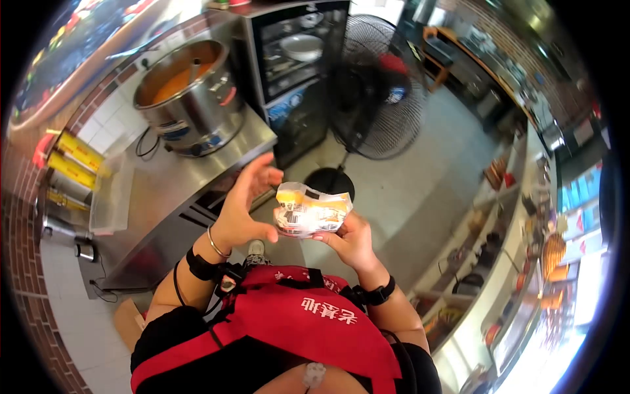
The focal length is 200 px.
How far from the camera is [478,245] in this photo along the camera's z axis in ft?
3.293

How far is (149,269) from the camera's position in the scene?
1186mm

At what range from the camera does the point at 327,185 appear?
1.512 meters

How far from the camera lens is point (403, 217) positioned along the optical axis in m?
1.608

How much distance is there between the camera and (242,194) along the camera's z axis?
0.277 metres

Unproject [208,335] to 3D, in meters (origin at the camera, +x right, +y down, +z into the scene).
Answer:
(-0.112, 0.152, 0.169)

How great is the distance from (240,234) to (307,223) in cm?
9.5

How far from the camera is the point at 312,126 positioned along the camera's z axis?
1.511 metres

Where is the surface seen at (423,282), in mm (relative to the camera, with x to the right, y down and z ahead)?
(896, 632, 1283)

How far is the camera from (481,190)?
1.515m

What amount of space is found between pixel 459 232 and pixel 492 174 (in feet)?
3.127

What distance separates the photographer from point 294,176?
155.9 centimetres

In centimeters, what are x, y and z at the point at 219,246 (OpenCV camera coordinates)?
(-13.5, 7.0, 28.1)

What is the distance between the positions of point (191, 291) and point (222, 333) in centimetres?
13.5

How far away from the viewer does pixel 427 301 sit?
0.991 m

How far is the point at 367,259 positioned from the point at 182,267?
12.39 inches

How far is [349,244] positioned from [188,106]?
2.502 ft
